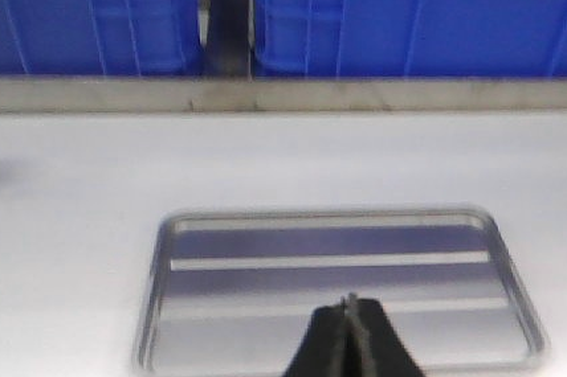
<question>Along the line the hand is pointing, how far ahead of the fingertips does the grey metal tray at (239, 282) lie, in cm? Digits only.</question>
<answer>26.8</answer>
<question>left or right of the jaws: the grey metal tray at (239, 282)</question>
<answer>left</answer>
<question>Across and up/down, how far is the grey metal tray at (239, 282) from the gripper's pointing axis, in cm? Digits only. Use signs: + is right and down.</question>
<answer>[-6.7, 14.0]</answer>
